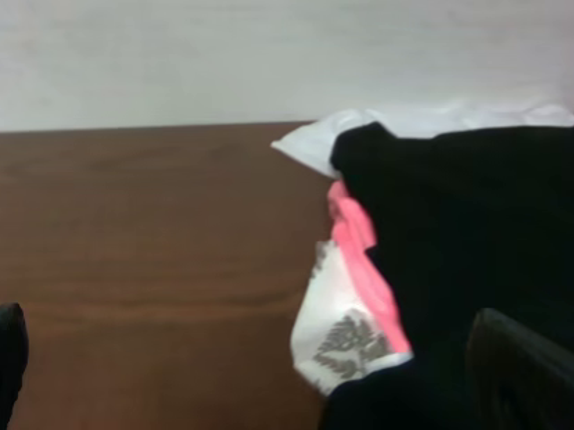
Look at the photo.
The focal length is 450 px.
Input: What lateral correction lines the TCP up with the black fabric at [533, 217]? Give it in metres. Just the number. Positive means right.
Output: 0.221
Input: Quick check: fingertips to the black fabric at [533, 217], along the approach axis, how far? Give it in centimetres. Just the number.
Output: 23.4
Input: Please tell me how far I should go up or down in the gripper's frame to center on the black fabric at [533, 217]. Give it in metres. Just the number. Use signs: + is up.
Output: -0.101
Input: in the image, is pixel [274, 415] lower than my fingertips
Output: yes
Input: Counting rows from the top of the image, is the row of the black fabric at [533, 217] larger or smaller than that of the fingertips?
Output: smaller
